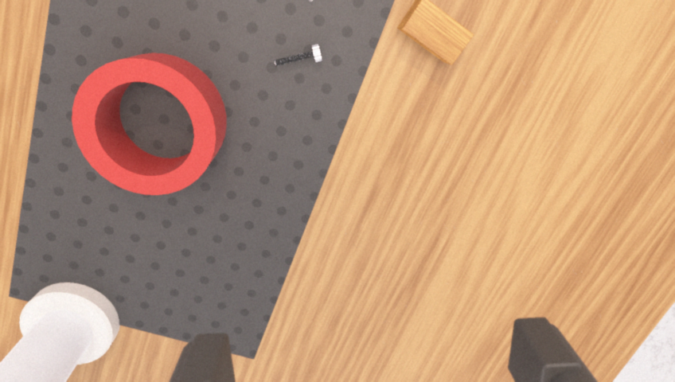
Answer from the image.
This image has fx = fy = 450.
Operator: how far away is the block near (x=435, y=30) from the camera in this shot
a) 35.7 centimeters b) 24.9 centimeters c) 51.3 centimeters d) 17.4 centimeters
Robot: a) 35.7 centimeters
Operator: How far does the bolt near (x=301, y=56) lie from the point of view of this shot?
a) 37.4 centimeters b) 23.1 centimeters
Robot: a) 37.4 centimeters
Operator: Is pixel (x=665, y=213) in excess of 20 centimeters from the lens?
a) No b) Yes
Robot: b) Yes
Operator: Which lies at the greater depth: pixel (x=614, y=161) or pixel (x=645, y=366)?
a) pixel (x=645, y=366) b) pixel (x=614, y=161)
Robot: a) pixel (x=645, y=366)
